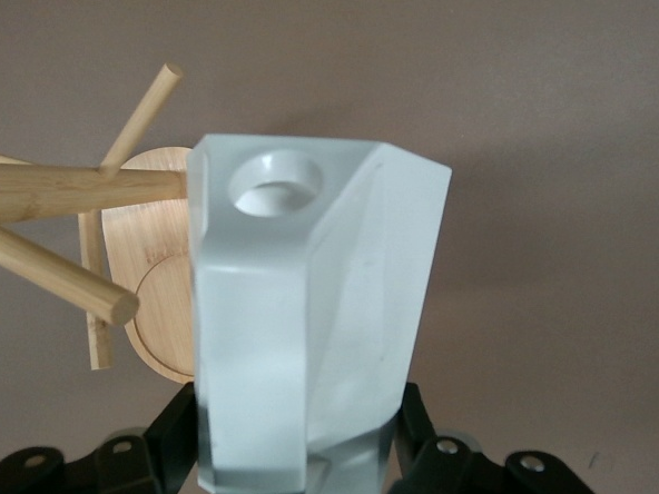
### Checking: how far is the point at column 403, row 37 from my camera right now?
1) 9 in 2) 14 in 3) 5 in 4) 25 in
2

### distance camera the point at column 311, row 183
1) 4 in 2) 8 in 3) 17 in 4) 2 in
1

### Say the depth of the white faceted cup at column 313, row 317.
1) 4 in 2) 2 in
1

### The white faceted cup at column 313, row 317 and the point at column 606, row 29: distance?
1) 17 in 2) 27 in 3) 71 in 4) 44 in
1

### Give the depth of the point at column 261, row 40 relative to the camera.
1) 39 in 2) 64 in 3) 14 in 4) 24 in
3

